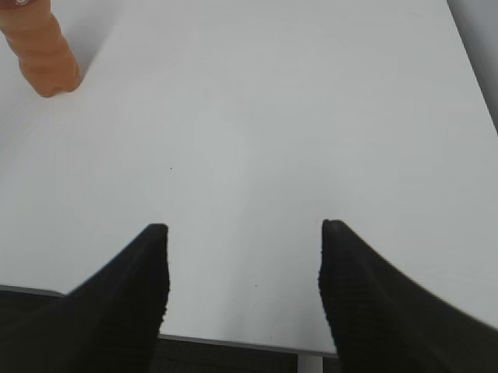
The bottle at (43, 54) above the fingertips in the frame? yes
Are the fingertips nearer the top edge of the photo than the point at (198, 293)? yes
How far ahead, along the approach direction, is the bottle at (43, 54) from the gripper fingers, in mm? 336 mm
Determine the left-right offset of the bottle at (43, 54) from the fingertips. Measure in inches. left: 8.4 in
